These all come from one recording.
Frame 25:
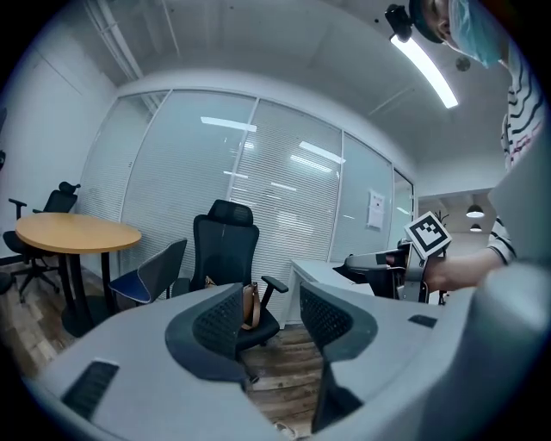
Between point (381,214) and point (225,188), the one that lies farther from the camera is point (381,214).
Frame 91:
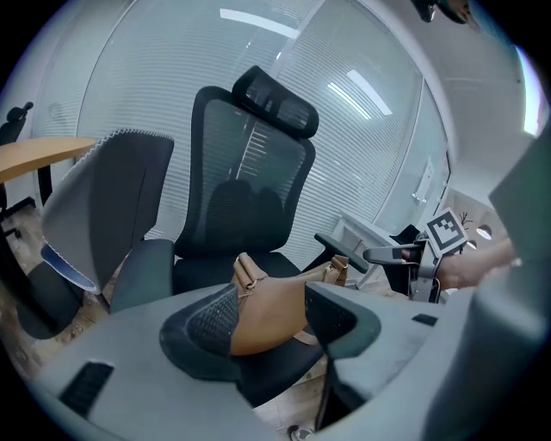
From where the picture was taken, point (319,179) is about 0.657 metres away.
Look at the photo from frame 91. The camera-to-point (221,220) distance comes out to 0.407 metres.
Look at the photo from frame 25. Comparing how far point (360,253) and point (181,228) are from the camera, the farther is point (360,253).
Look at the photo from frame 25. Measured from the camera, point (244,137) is 1.095 metres away.
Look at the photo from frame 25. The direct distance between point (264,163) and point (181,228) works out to 0.940 metres.
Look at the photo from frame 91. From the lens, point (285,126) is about 0.434 metres away.
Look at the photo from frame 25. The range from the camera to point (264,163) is 1.142 metres.
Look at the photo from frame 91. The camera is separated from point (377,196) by 0.827 metres.
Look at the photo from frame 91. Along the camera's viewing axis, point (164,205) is 0.512 metres out.
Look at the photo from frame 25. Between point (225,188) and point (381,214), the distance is 1.971 metres.
